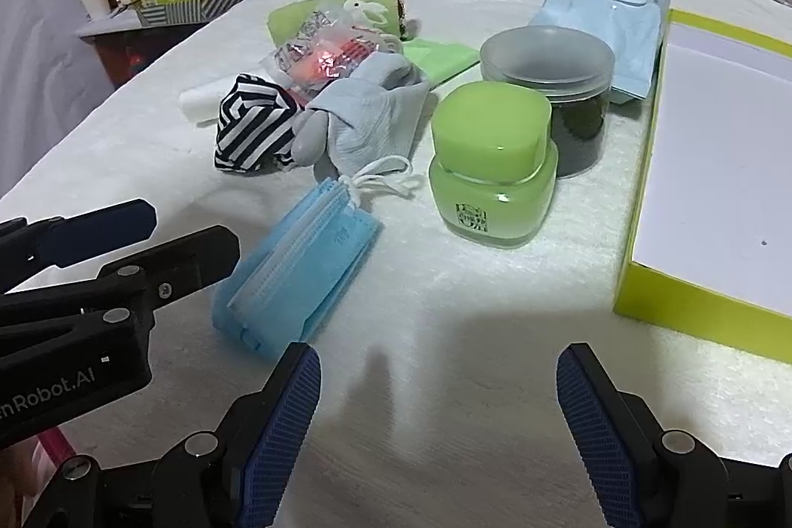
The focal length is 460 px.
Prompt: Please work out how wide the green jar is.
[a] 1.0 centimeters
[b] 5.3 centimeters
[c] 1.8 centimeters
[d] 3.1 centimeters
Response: b

